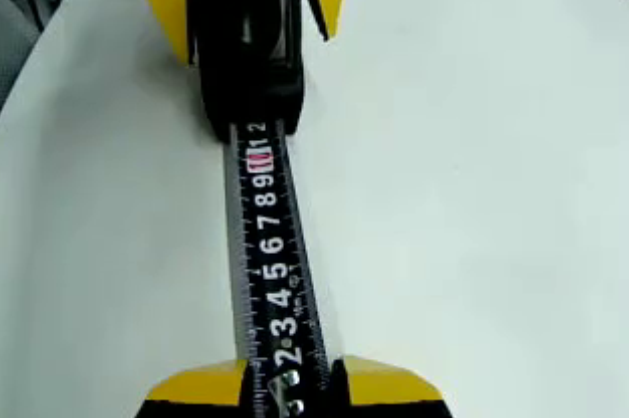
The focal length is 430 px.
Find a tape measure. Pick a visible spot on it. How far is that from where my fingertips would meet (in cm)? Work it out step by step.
Where the fingertips would meet: pixel (295, 356), depth ≈ 12.5 cm
Tape measure: pixel (276, 310), depth ≈ 13.1 cm
Ahead = object depth − fingertip depth = 13.1 − 12.5 = 0.6 cm
Right of the fingertips ≈ -0.6 cm
Down from the fingertips ≈ -1.4 cm
Straight-line distance = √(ahead² + right² + down²) = √(0.6² + (-0.6)² + (-1.4)²) = 1.6 cm
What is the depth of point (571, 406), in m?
0.104
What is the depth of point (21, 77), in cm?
25.4
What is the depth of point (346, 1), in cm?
28.0
